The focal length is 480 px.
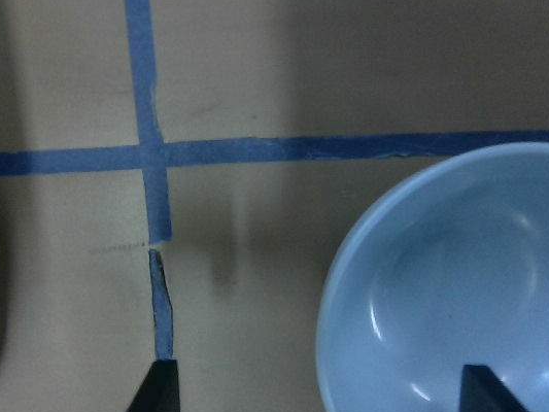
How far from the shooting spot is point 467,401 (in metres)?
0.145

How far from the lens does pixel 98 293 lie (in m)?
0.209

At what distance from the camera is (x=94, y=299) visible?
8.24 inches

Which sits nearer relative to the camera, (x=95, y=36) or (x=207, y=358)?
(x=95, y=36)

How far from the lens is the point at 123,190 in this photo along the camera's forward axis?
0.662 feet

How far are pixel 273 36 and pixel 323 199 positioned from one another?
70 millimetres

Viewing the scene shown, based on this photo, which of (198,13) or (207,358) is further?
(207,358)

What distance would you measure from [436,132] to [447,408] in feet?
0.384

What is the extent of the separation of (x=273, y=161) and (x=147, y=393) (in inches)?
4.28

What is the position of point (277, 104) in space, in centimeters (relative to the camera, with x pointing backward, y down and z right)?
(-19.8, -4.2, 0.1)

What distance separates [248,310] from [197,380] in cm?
4.2

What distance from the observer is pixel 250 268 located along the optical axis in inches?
8.26

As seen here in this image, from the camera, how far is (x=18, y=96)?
0.193m

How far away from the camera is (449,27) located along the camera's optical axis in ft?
0.643

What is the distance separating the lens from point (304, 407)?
0.223m

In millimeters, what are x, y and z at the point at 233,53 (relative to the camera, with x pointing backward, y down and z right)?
(-194, -62, -17)

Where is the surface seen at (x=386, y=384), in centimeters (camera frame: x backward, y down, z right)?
(-19.6, 7.4, 4.6)

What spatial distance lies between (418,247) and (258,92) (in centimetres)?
9.2

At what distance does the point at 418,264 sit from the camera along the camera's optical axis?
0.652 ft
